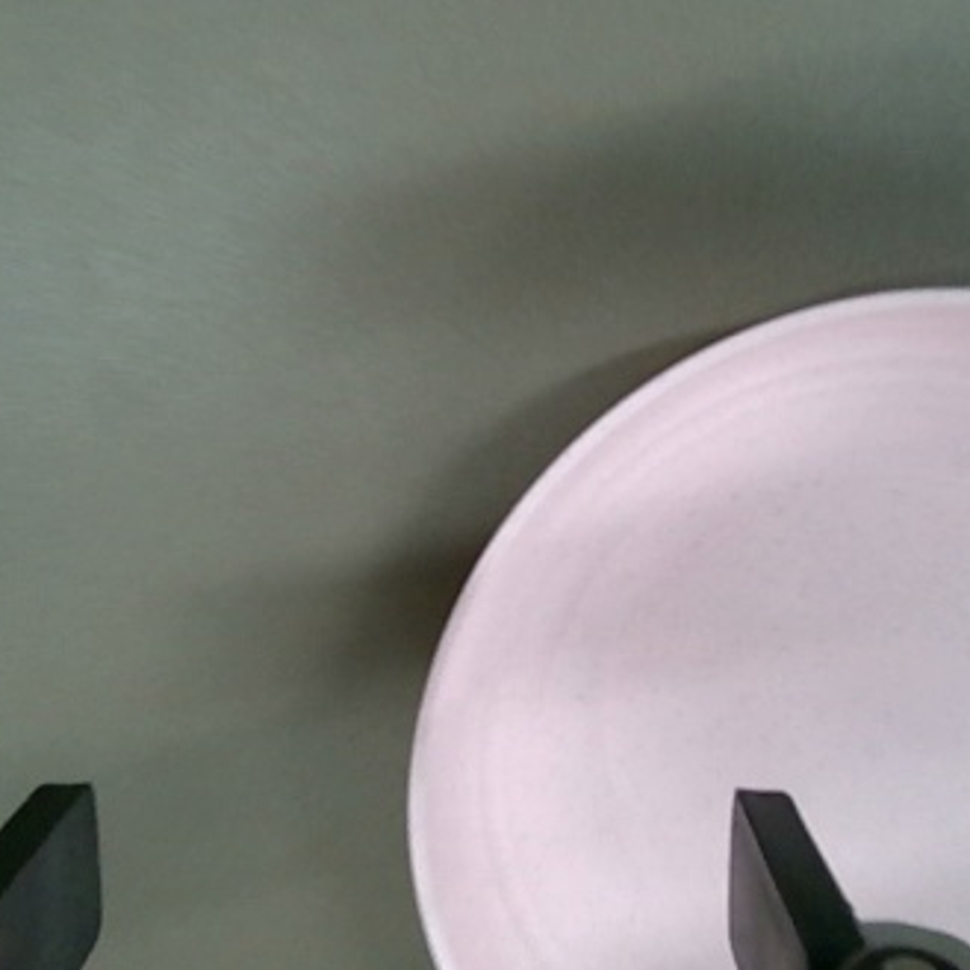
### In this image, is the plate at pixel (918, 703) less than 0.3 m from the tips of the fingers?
yes

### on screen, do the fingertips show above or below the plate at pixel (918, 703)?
below

